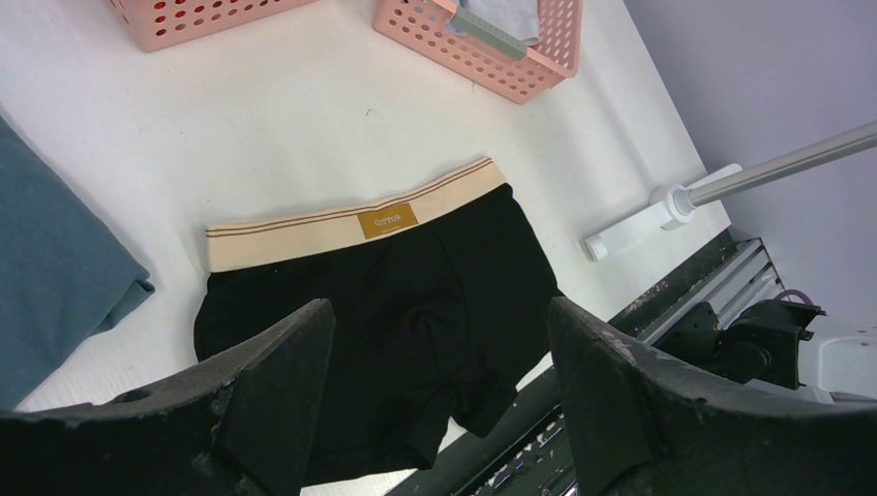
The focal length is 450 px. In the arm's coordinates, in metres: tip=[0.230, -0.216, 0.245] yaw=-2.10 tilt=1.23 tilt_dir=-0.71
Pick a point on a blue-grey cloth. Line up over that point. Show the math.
Blue-grey cloth: pixel (74, 284)
Spot straight below the gripper: (308, 353)
Gap right in the picture ≈ -0.147 m
Gap up in the picture ≈ 0.034 m
Picture right, in the arm's axes = (cos(yaw), sin(yaw)) = (cos(-2.10), sin(-2.10)) = (-0.505, -0.863)
Picture up, in the arm's axes = (-sin(yaw), cos(yaw)) = (0.863, -0.505)
Move = gap right × picture right + gap up × picture up = -0.147 × (-0.505, -0.863) + 0.034 × (0.863, -0.505) = (0.104, 0.110) m
Target = tip + move = (0.230, -0.216) + (0.104, 0.110) = (0.334, -0.106) m
Length of the move = √(0.104² + 0.110²) = 0.151 m
Lined up before the move (within 0.02 m)? 0.151 ≥ 0.02, so no
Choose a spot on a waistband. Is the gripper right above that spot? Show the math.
Waistband: pixel (253, 243)
Spot straight below the gripper: (308, 353)
Gap right in the picture ≈ -0.049 m
Gap up in the picture ≈ 0.082 m
Picture right, in the arm's axes = (cos(yaw), sin(yaw)) = (cos(-2.10), sin(-2.10)) = (-0.505, -0.863)
Picture up, in the arm's axes = (-sin(yaw), cos(yaw)) = (0.863, -0.505)
Move = gap right × picture right + gap up × picture up = -0.049 × (-0.505, -0.863) + 0.082 × (0.863, -0.505) = (0.096, 0.001) m
Target = tip + move = (0.230, -0.216) + (0.096, 0.001) = (0.326, -0.215) m
Length of the move = √(0.096² + 0.001²) = 0.096 m
Lined up (within 0.02 m)? 0.096 ≥ 0.02, so no
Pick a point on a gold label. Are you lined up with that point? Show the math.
Gold label: pixel (382, 221)
Spot straight below the gripper: (308, 353)
Gap right in the picture ≈ 0.054 m
Gap up in the picture ≈ 0.117 m
Picture right, in the arm's axes = (cos(yaw), sin(yaw)) = (cos(-2.10), sin(-2.10)) = (-0.505, -0.863)
Picture up, in the arm's axes = (-sin(yaw), cos(yaw)) = (0.863, -0.505)
Move = gap right × picture right + gap up × picture up = 0.054 × (-0.505, -0.863) + 0.117 × (0.863, -0.505) = (0.074, -0.106) m
Target = tip + move = (0.230, -0.216) + (0.074, -0.106) = (0.304, -0.322) m
Length of the move = √(0.074² + (-0.106)²) = 0.129 m
Lined up (within 0.02 m)? 0.129 ≥ 0.02, so no
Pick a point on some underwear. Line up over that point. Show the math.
Underwear: pixel (424, 262)
Spot straight below the gripper: (308, 353)
Gap right in the picture ≈ 0.096 m
Gap up in the picture ≈ 0.084 m
Picture right, in the arm's axes = (cos(yaw), sin(yaw)) = (cos(-2.10), sin(-2.10)) = (-0.505, -0.863)
Picture up, in the arm's axes = (-sin(yaw), cos(yaw)) = (0.863, -0.505)
Move = gap right × picture right + gap up × picture up = 0.096 × (-0.505, -0.863) + 0.084 × (0.863, -0.505) = (0.024, -0.125) m
Target = tip + move = (0.230, -0.216) + (0.024, -0.125) = (0.254, -0.341) m
Length of the move = √(0.024² + (-0.125)²) = 0.127 m
Lined up before the move (within 0.02 m)? 0.127 ≥ 0.02, so no
